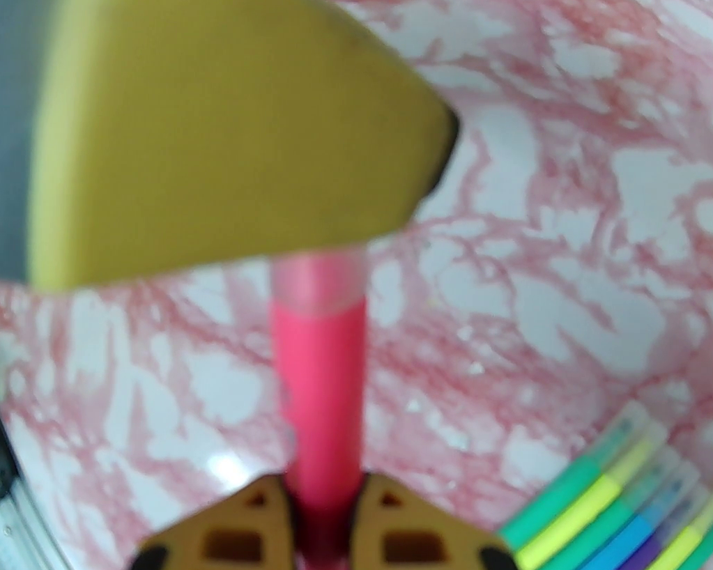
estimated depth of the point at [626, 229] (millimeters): 219
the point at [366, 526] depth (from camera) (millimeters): 68
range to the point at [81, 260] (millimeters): 35
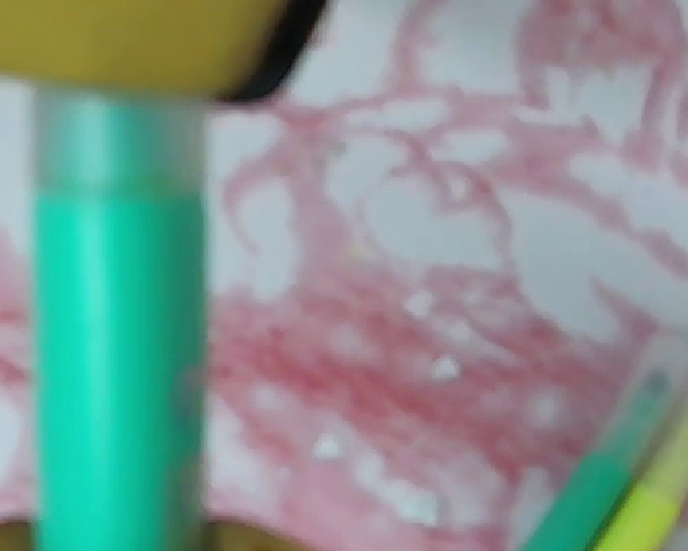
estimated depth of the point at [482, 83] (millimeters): 262
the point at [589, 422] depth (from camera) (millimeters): 227
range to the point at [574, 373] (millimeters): 231
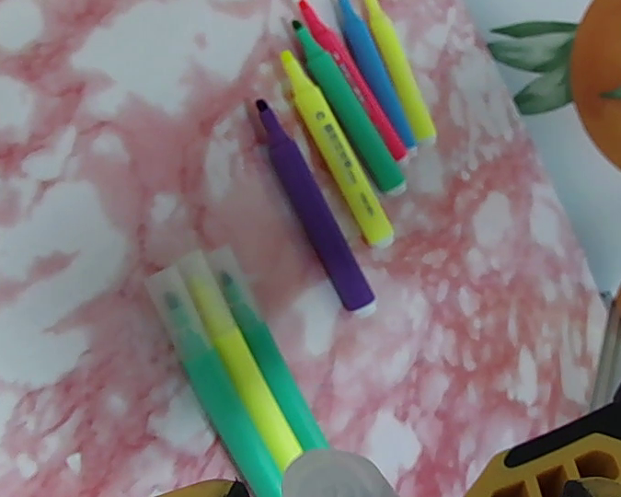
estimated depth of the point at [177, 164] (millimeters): 269
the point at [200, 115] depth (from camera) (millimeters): 285
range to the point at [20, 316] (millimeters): 198
